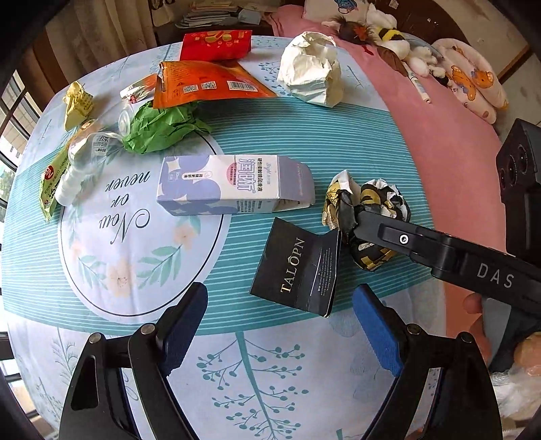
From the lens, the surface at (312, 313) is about 15.0 centimeters away.
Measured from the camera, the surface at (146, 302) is 13.2 centimeters away.
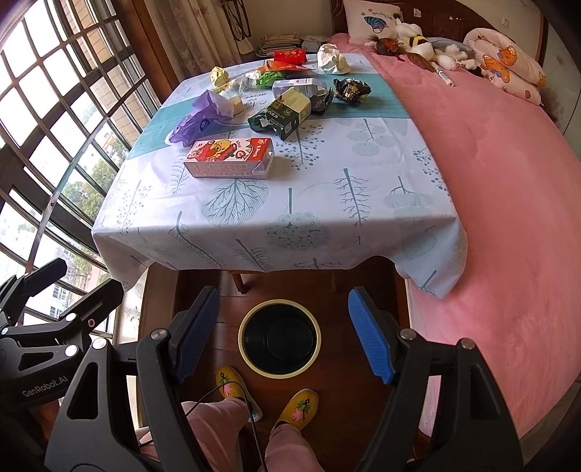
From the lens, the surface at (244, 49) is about 99.9 centimeters away.
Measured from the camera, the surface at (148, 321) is 64.1 centimeters away.
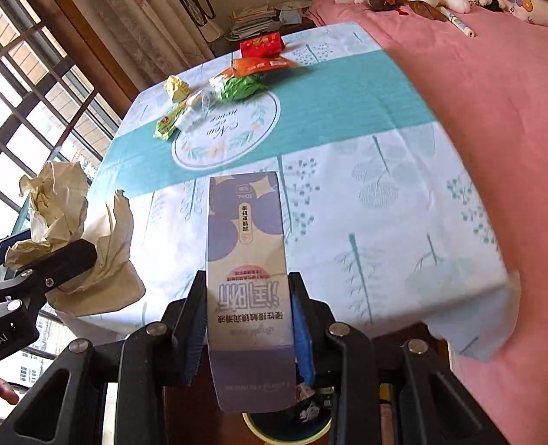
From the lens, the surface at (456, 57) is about 53.5 centimeters away.
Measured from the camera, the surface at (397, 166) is 28.1 centimeters away.
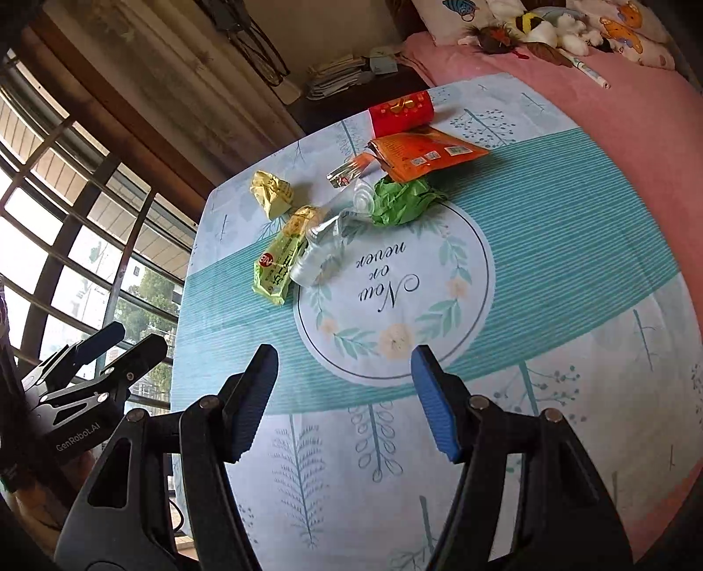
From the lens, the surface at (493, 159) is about 25.7 centimeters away.
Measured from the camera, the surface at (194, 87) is 58.9 centimeters away.
